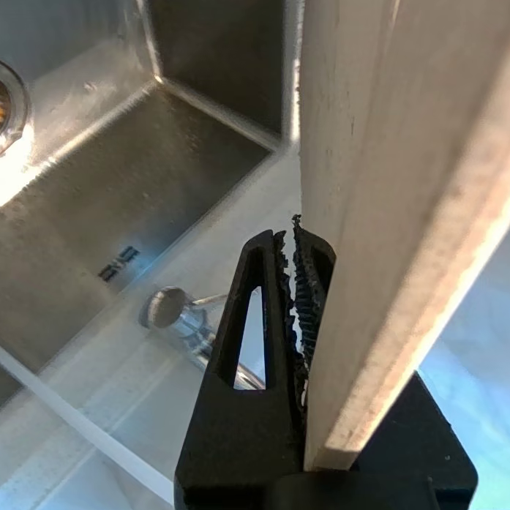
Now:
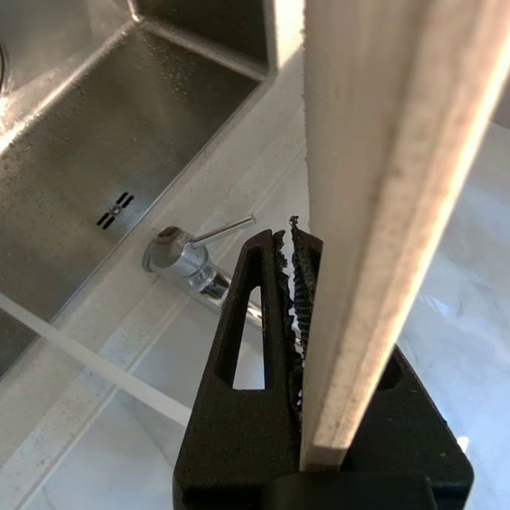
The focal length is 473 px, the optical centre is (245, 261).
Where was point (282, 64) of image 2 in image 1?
[295, 137]
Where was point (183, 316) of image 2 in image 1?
[174, 374]
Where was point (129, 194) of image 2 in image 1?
[133, 248]
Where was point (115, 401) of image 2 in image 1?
[94, 457]
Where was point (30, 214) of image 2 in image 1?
[33, 259]
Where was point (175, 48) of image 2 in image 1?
[193, 111]
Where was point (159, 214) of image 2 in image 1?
[161, 272]
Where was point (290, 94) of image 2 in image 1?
[299, 164]
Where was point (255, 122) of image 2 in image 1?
[264, 189]
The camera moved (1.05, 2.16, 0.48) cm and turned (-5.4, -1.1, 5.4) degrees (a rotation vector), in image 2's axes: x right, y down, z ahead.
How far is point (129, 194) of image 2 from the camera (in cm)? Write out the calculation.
Same point in image 1: (133, 248)
Lens distortion: small
Corrected for the turn = (133, 248) rotated by (5.4, 1.1, -5.4) degrees = (139, 214)
Parallax in y = 214 − 194 = 20 px
Pixels from centre = 214 − 261 = -47 px
Depth = (focal length × move down − pixels from centre × move ahead) ÷ parallax = (473 × 2.16 − (-47) × 0.48) ÷ 20 = (1021.68 − (-22.56)) ÷ 20 = 1044.24 ÷ 20 = 52.2 cm
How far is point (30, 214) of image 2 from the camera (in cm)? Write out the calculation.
Same point in image 1: (33, 259)
Lens distortion: small
Corrected for the turn = (33, 259) rotated by (5.4, 1.1, -5.4) degrees = (42, 234)
Parallax in y = 234 − 214 = 20 px
Pixels from centre = 234 − 261 = -27 px
Depth = (focal length × move down − pixels from centre × move ahead) ÷ parallax = (473 × 2.16 − (-27) × 0.48) ÷ 20 = (1021.68 − (-12.96)) ÷ 20 = 1034.64 ÷ 20 = 51.7 cm
